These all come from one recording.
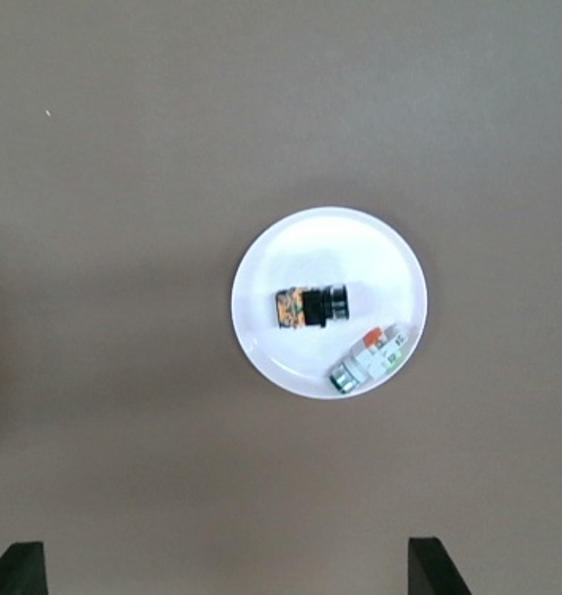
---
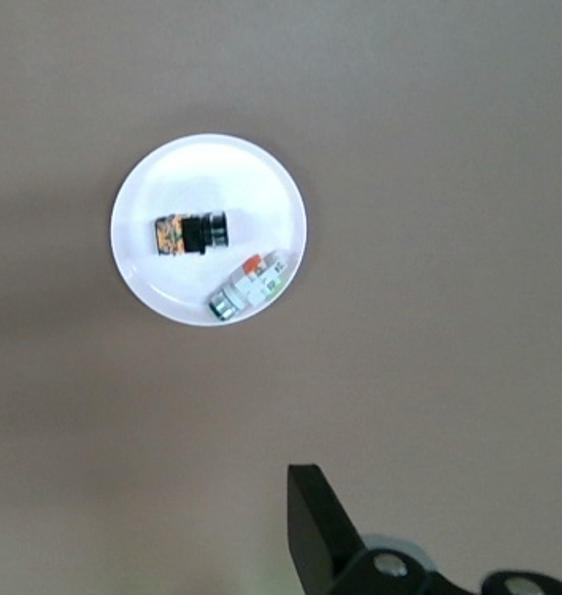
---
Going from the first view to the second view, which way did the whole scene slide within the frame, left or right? left
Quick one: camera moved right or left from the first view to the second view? right
